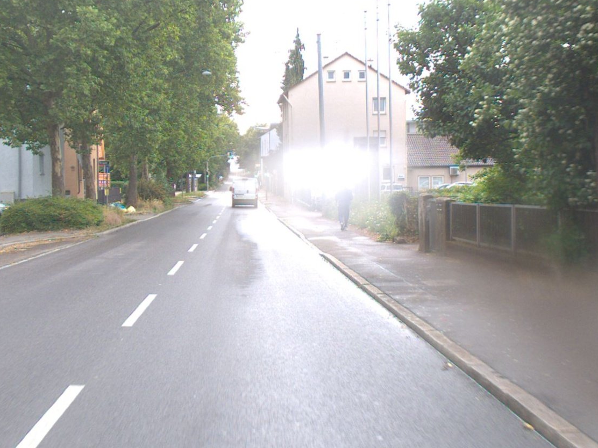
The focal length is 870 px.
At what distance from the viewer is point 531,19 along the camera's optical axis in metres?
10.9

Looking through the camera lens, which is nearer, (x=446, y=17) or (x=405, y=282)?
(x=405, y=282)

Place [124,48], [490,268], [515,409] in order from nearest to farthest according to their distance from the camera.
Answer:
[515,409] → [490,268] → [124,48]

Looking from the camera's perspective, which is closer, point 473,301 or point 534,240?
point 473,301

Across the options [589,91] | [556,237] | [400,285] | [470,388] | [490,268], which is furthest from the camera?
[490,268]

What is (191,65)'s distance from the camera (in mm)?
52995

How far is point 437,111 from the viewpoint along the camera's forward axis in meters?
16.7

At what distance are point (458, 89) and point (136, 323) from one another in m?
7.35

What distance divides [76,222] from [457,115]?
16943 millimetres

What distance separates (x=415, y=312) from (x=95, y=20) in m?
19.4

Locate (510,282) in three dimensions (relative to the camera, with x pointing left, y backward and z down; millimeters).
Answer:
(-3119, -13036, 815)

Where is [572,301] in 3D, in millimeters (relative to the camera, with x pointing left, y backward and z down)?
(-3327, -10794, 891)

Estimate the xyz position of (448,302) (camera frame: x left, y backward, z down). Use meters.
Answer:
(-1.92, -11.37, 0.96)

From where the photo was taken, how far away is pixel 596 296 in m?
11.1

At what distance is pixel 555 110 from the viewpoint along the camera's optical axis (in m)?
11.2

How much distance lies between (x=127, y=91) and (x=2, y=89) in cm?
560

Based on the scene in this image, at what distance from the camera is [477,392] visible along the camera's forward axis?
6.91 meters

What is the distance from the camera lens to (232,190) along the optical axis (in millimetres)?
66829

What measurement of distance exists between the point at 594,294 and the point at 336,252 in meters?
9.60

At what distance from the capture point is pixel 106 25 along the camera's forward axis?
25.9m

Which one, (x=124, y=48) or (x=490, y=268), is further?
(x=124, y=48)

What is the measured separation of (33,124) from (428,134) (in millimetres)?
20494

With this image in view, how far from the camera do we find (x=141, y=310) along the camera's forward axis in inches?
430
